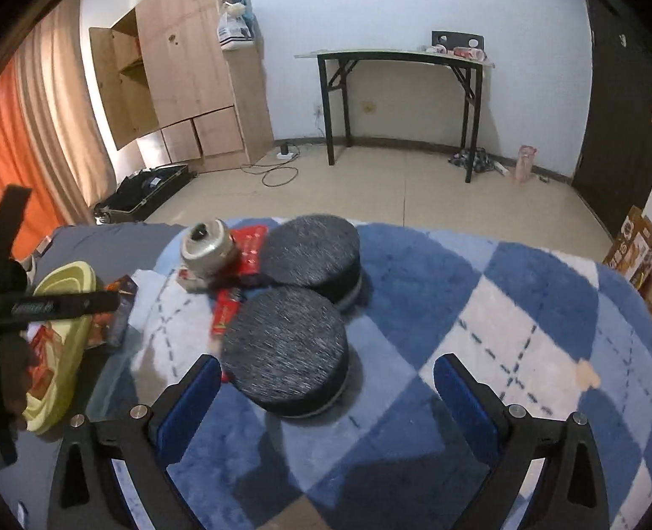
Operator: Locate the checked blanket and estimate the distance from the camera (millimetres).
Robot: <493, 309>, 153 millimeters
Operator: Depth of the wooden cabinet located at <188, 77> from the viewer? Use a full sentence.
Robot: Relative to the camera, the wooden cabinet located at <188, 77> sits at a depth of 1144 millimeters.
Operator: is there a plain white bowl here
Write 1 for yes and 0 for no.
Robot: 0
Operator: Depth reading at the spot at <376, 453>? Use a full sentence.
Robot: The camera is separated from the spot at <376, 453> by 109 millimeters.
